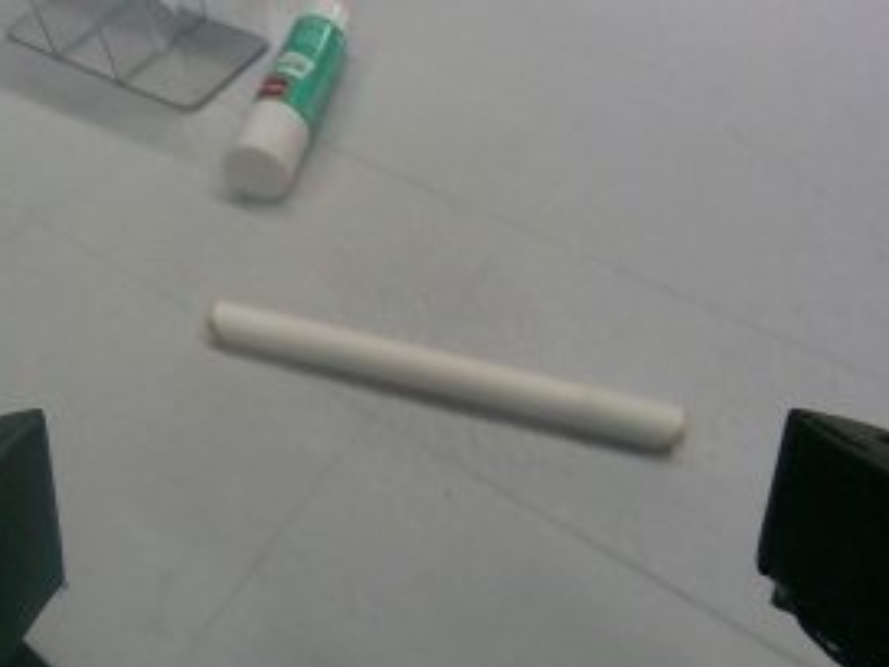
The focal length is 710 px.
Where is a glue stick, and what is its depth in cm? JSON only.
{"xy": [263, 155], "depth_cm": 25.2}
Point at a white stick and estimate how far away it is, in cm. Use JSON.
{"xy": [635, 420], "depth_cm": 20.1}
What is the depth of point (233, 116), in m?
0.299
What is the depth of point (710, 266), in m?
0.240
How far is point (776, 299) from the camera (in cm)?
23.1
